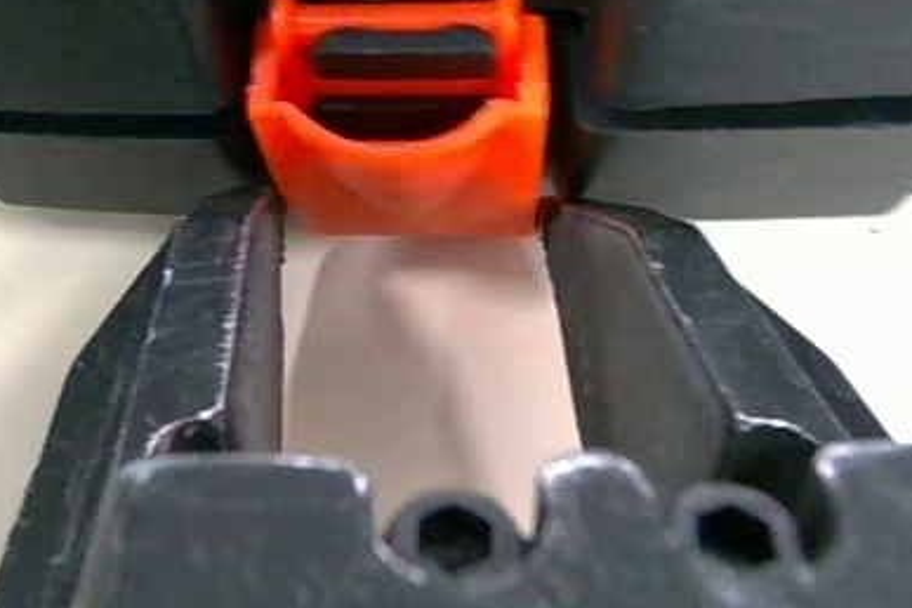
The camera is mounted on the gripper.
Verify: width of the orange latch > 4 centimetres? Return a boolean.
False

